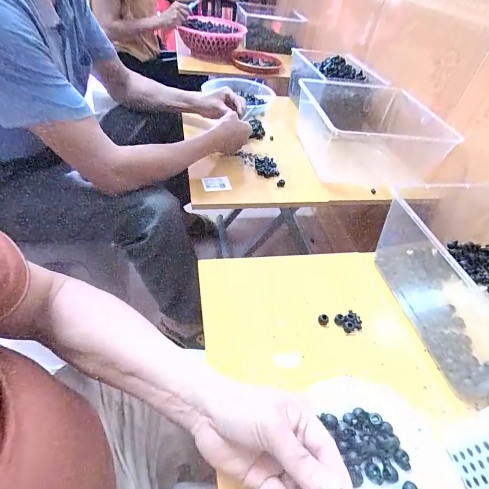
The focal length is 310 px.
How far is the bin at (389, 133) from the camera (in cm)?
79.5
